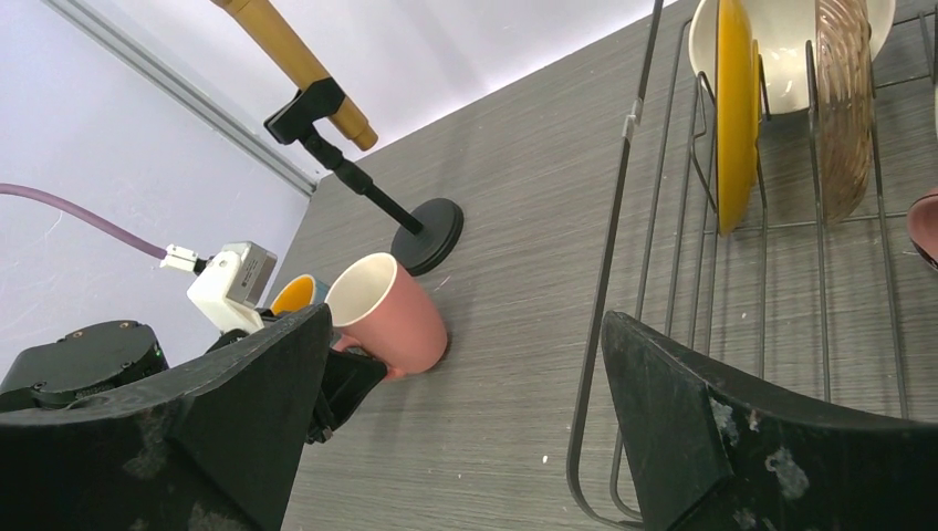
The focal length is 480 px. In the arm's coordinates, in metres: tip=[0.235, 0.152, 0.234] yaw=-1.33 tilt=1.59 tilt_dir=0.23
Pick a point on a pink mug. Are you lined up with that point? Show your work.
Pink mug: at (385, 315)
Where the gripper would land if lowered vertically: (699, 491)
Error right in the image ≈ -0.184 m
Error up in the image ≈ 0.148 m
Image right, in the arm's axes = (cos(yaw), sin(yaw)) = (cos(-1.33), sin(-1.33)) = (0.238, -0.971)
Image up, in the arm's axes = (-sin(yaw), cos(yaw)) = (0.971, 0.238)
Move = error right × image right + error up × image up = -0.184 × (0.238, -0.971) + 0.148 × (0.971, 0.238) = (0.100, 0.214) m
Target = tip + move = (0.235, 0.152) + (0.100, 0.214) = (0.335, 0.366) m
Distance to move = √(0.100² + 0.214²) = 0.236 m
Lined up (within 0.02 m)? 0.236 ≥ 0.02, so no
